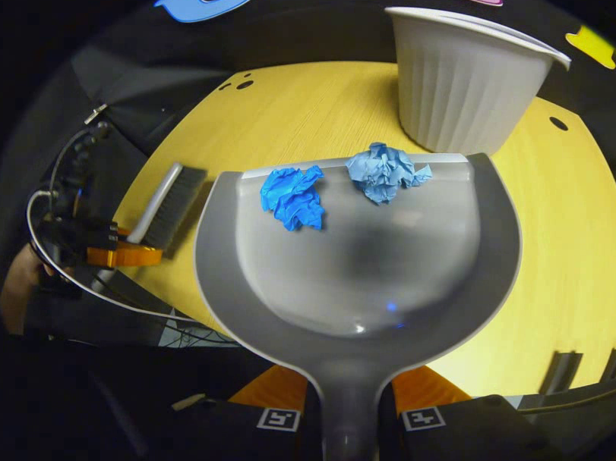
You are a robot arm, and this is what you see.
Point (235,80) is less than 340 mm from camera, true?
no
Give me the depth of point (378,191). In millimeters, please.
approx. 171 mm
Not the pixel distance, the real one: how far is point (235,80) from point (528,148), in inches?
approx. 32.6 in
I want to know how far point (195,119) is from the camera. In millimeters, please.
approx. 569 mm
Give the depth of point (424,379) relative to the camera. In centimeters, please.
approx. 8.2 cm
